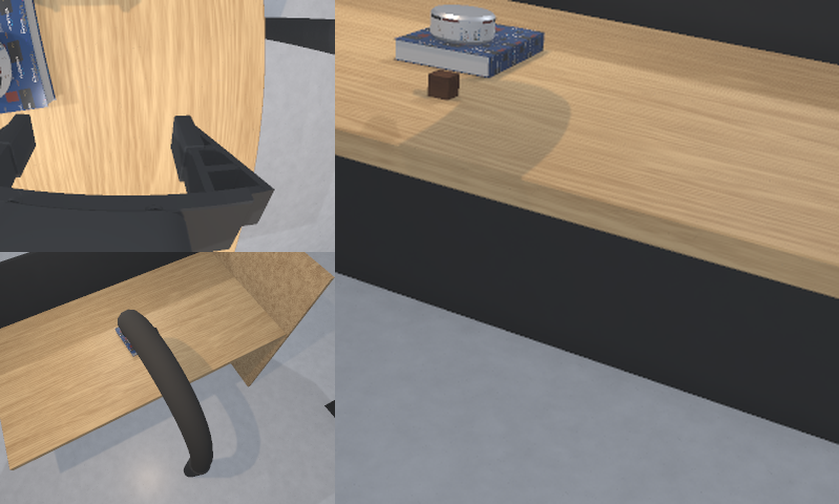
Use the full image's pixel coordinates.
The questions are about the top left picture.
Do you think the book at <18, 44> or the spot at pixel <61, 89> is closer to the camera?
In the depth comparison of the book at <18, 44> and the spot at pixel <61, 89>, the closer one is the book at <18, 44>.
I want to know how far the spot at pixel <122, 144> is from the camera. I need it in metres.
The spot at pixel <122, 144> has a depth from the camera of 0.316 m.
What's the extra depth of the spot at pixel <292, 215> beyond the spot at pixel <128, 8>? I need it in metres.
Compared with the spot at pixel <128, 8>, the spot at pixel <292, 215> is farther from the lens by 1.136 m.
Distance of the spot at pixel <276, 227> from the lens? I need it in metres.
The spot at pixel <276, 227> lies at roughly 1.413 m from the camera.
